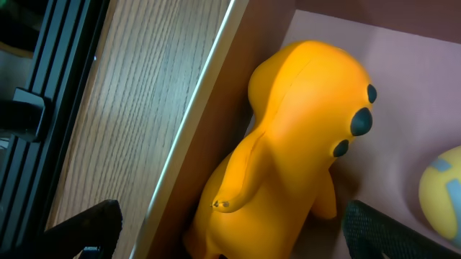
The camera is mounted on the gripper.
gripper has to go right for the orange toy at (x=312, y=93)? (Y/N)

Y

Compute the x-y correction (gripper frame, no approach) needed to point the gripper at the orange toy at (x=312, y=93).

right by 0.038 m; up by 0.042 m

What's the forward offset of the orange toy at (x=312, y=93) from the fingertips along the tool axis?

0.030 m

